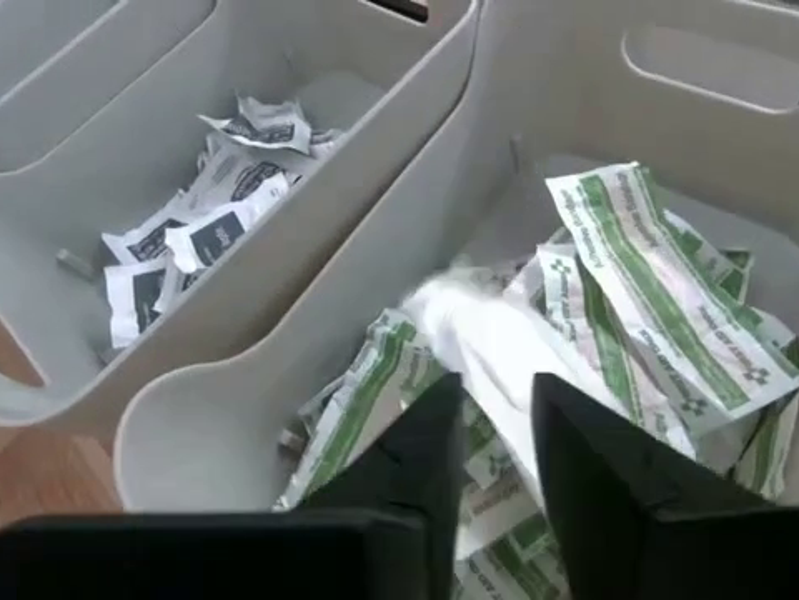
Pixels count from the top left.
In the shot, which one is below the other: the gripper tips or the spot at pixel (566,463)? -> The spot at pixel (566,463).
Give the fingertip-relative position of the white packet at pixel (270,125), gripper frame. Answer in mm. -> Left: 95 millimetres, then up: 44 millimetres, then forward: 163 millimetres.
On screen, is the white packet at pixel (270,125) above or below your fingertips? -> Above.
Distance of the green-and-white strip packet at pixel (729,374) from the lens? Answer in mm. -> 138 millimetres.
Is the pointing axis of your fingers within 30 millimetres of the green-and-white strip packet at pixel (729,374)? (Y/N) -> N.
